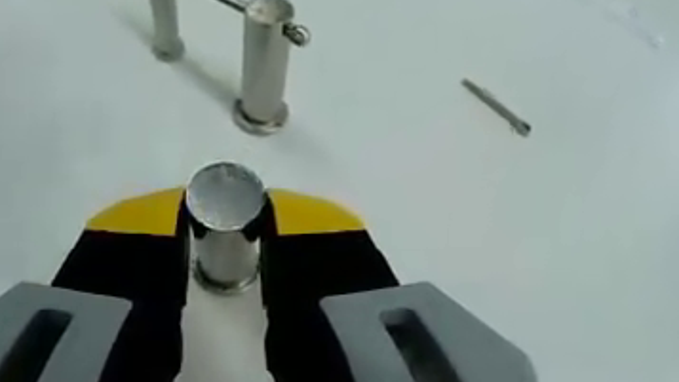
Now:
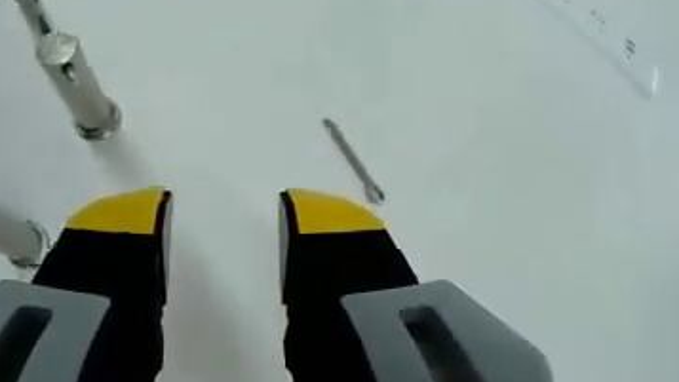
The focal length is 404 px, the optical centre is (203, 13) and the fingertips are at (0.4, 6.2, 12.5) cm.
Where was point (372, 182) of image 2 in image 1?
[519, 120]
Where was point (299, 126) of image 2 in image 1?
[438, 89]
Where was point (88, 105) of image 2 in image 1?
[268, 94]
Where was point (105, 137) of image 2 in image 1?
[272, 130]
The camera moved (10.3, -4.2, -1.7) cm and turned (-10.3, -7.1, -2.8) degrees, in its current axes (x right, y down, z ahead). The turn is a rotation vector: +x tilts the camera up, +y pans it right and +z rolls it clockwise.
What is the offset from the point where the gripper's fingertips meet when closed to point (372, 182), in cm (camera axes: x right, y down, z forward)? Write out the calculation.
Same point in image 1: (519, 120)
Lens distortion: too large to triangulate
Depth by eye ≈ 16.9 cm
Right of the camera ≈ 8.1 cm
Down from the camera ≈ 8.1 cm
Offset = (right, down, depth) - fingertips = (8.1, 8.1, 16.9) - (0.4, 6.2, 12.5) = (7.7, 1.9, 4.4) cm
Between the fingers? no
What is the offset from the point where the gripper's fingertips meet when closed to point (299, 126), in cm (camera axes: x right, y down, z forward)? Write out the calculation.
Same point in image 1: (438, 89)
Lens distortion: too large to triangulate
Depth by eye ≈ 19.7 cm
Right of the camera ≈ 4.9 cm
Down from the camera ≈ 5.8 cm
Offset = (right, down, depth) - fingertips = (4.9, 5.8, 19.7) - (0.4, 6.2, 12.5) = (4.5, -0.4, 7.2) cm
Between the fingers? no
